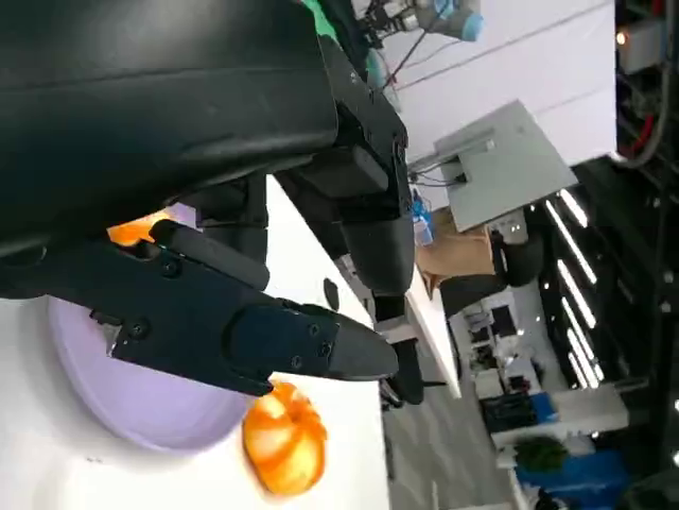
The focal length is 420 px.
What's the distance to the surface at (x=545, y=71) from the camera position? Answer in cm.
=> 203.9 cm
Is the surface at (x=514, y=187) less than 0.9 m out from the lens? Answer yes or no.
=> no
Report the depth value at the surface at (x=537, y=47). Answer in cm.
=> 197.3 cm
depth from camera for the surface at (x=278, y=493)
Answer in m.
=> 0.356 m
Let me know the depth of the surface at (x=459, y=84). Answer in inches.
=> 83.2 in
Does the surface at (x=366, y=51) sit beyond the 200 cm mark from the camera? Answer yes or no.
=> no
